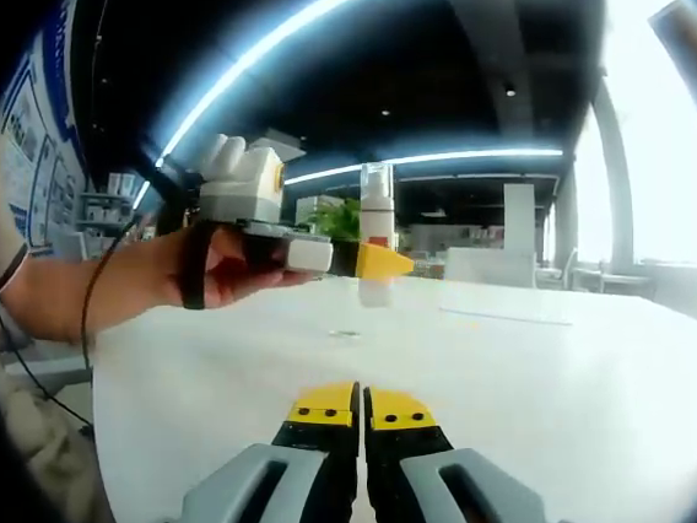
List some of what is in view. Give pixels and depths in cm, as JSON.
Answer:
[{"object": "white table", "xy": [554, 375], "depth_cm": 18.7}, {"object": "bottle", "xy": [377, 220], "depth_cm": 20.5}]

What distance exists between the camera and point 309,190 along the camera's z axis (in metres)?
4.858

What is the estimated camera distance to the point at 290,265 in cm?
17.4

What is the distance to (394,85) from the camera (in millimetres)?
2235

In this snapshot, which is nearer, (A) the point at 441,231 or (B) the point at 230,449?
(B) the point at 230,449

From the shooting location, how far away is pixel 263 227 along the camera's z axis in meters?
0.177

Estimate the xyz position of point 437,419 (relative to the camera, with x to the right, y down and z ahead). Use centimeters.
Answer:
(6.1, 11.2, 15.2)

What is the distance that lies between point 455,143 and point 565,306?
130.84 inches

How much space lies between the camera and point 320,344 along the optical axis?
0.309 m

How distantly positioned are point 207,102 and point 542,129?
403.1 centimetres

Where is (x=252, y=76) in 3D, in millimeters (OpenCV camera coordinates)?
(-1061, -1942, 2114)

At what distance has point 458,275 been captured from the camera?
1134mm

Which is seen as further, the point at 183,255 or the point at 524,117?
the point at 524,117

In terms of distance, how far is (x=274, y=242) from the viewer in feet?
0.588

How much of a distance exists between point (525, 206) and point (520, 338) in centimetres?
457.3

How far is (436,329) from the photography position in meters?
0.383

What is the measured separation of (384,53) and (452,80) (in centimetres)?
74.5

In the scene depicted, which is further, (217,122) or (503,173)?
(503,173)
